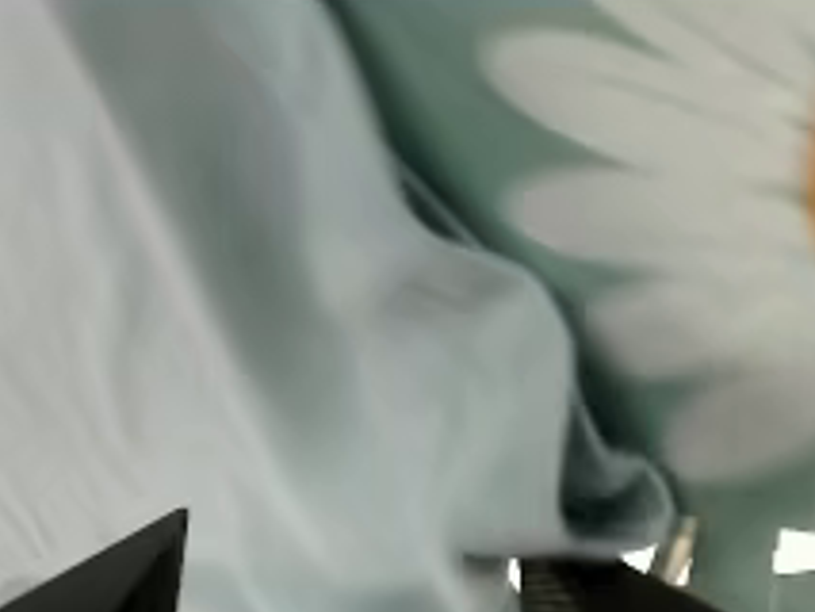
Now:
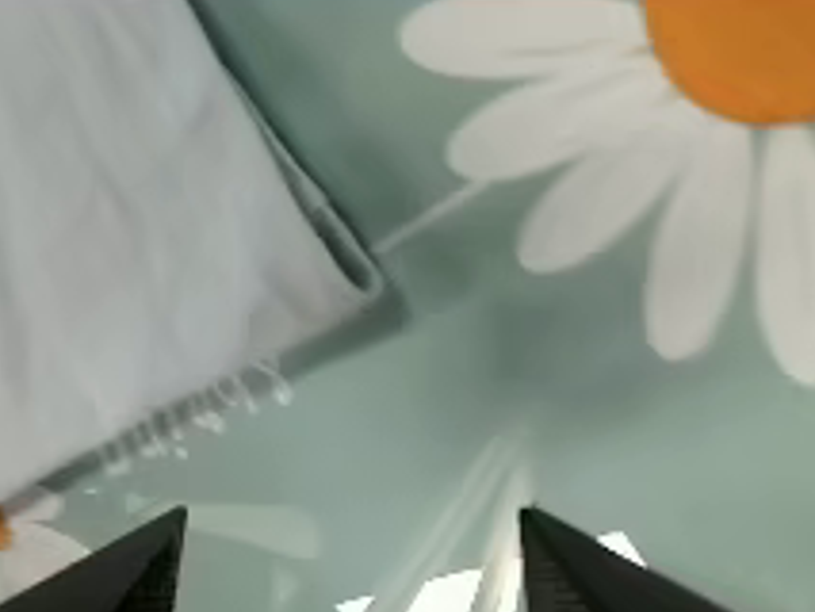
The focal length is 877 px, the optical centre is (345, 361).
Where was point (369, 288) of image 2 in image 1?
moved
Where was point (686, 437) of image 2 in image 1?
out of view
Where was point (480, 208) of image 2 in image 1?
moved
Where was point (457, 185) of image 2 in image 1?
moved
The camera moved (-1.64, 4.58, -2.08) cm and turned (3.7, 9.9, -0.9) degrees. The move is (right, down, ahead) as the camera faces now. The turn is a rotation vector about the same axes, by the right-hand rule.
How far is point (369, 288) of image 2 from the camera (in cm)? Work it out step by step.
Match in image 1: it moved, so can't triangulate
Depth by eye ≈ 20.6 cm
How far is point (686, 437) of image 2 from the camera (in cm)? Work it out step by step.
Match in image 1: out of view, so can't triangulate
Depth by eye ≈ 18.6 cm
